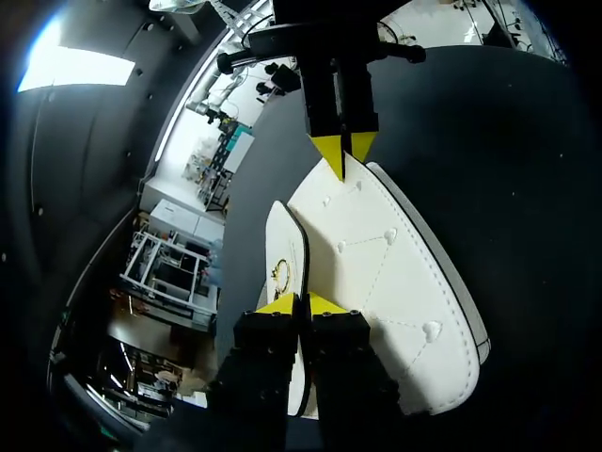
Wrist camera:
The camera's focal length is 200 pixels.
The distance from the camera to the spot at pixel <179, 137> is 14 ft.
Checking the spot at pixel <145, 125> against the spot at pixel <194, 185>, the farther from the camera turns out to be the spot at pixel <194, 185>.
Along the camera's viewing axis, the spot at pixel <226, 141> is 15 ft out.
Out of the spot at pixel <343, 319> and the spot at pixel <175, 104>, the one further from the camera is the spot at pixel <175, 104>.
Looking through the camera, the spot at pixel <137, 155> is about 13 ft away.
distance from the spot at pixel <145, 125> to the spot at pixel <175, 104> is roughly 3 ft
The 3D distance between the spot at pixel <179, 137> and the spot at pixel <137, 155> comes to 4 ft.
